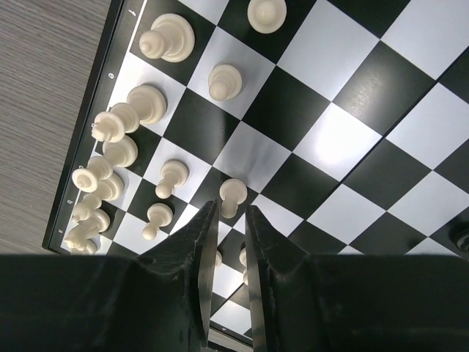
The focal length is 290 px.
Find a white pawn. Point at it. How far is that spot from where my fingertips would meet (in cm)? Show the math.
Where the fingertips would meet: at (230, 210), depth ≈ 14.9 cm
White pawn: at (234, 195), depth ≈ 15.8 cm
Forward = object depth - fingertip depth = 15.8 - 14.9 = 0.9 cm
Right of the fingertips ≈ 0.2 cm
Down from the fingertips ≈ -0.7 cm
Distance = sqrt(forward^2 + right^2 + down^2) = sqrt(0.9^2 + 0.2^2 + (-0.7)^2) = 1.2 cm
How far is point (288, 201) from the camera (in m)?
0.166
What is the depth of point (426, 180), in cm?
14.8
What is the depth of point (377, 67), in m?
0.125
